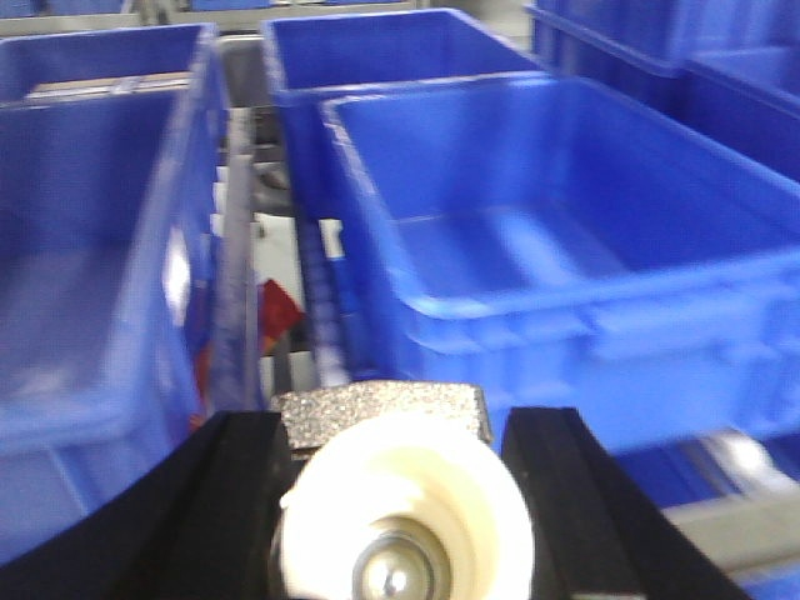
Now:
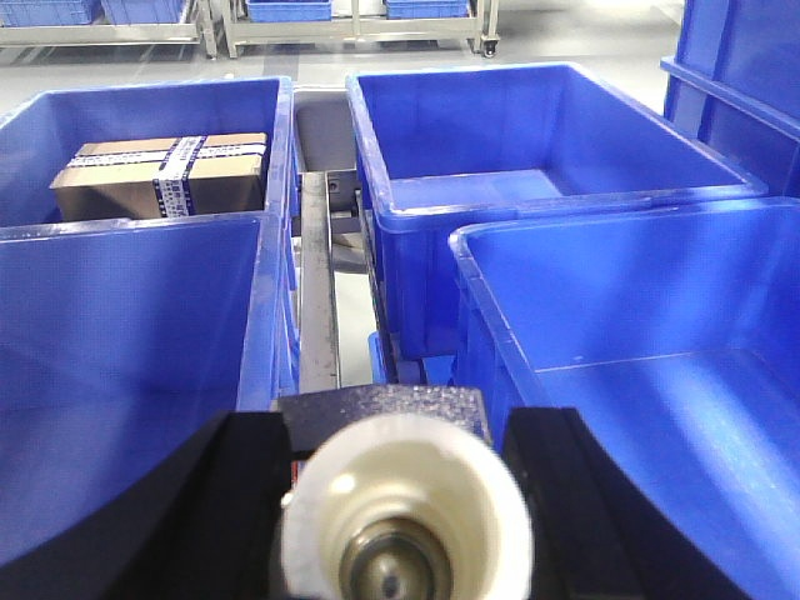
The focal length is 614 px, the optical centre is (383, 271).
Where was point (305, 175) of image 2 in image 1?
[234, 110]
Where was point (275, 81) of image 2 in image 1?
[199, 26]
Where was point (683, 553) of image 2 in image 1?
on the gripper
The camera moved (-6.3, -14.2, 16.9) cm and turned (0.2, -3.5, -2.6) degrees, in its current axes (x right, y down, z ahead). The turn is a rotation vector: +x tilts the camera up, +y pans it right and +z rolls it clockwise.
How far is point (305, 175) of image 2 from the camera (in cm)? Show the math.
Match in image 1: (234, 110)
Lens distortion: small
With the camera's turn undone = (234, 110) rotated by (-0.2, 3.5, 2.6) degrees = (281, 109)
Disparity in y = 109 − 175 = -66 px
Pixels from centre = 109 − 271 = -162 px
Depth = (focal length × move down − pixels from centre × move ahead) ÷ disparity = (614 × (-14.2) − (-162) × 16.9) ÷ (-66) = (-8718.8 − (-2737.8)) ÷ (-66) = -5981 ÷ (-66) = 90.6 cm
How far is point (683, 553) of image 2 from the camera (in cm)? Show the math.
Match in image 1: it moves with the camera, so can't triangulate
Estimated depth ≈ 7.3 cm
